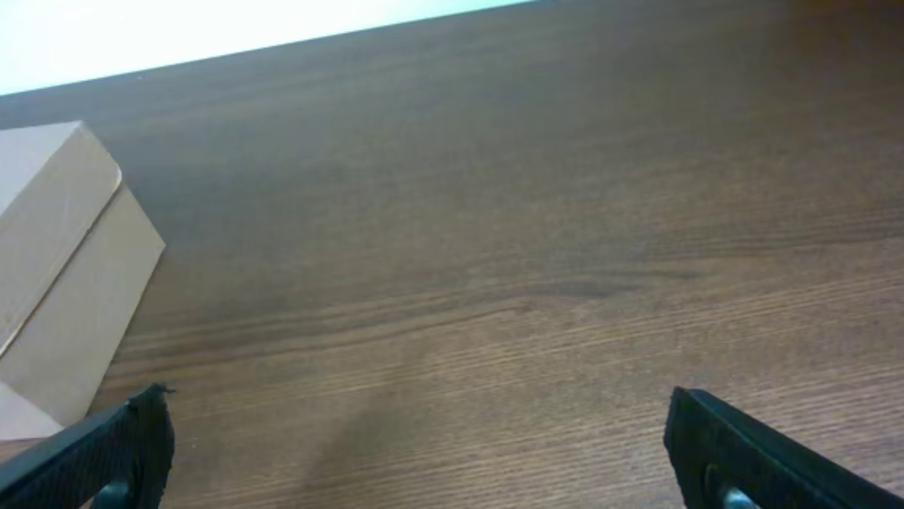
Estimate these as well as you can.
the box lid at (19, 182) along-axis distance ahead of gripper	152 mm
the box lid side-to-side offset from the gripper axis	left 191 mm
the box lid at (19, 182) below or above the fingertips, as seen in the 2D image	above
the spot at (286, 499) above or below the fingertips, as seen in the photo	below
